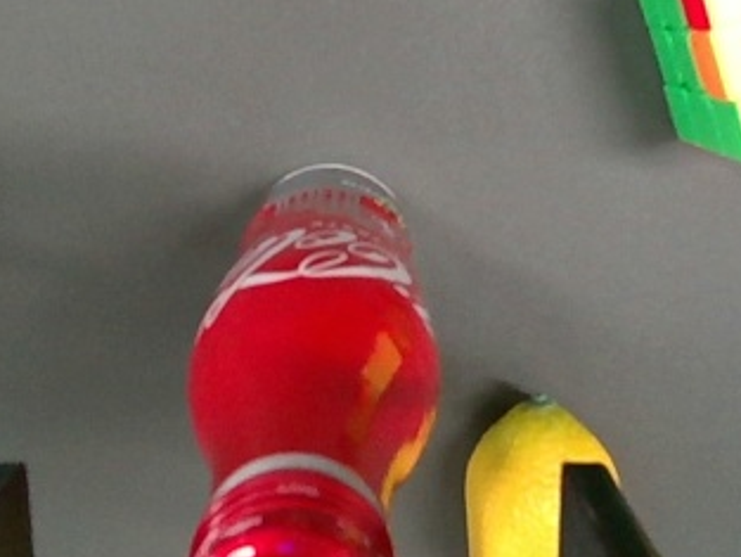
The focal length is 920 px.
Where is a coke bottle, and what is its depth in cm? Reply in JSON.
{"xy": [297, 479], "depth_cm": 12.0}
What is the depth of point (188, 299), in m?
0.30
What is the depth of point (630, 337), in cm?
29.9
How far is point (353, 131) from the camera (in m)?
0.29
